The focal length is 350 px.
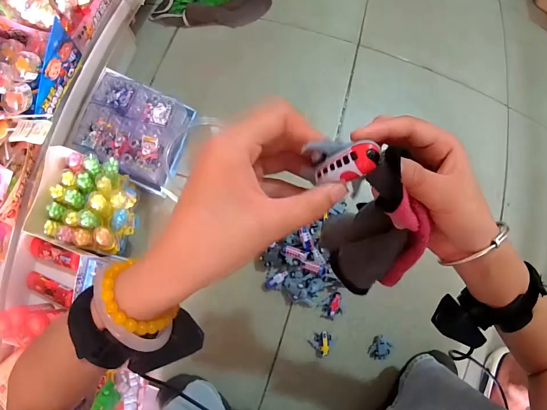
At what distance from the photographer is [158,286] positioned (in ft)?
0.625

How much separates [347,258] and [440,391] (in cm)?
27.9

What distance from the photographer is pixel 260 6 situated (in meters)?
0.720

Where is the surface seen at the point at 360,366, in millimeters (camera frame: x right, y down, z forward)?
(163, 295, 587)

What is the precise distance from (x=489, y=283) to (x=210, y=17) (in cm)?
74.8

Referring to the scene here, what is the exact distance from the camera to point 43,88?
1.384ft

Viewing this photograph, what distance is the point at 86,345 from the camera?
0.196m

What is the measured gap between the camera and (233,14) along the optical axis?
71.4 centimetres

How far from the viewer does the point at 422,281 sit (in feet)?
2.036

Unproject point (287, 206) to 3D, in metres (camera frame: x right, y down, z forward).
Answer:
(0.008, 0.001, 0.191)

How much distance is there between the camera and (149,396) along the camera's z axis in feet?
1.775

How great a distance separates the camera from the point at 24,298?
1.509 feet

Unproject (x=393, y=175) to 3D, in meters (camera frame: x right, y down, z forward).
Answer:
(0.068, -0.017, 0.191)

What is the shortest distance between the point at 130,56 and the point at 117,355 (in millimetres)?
696

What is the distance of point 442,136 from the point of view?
21.3 cm
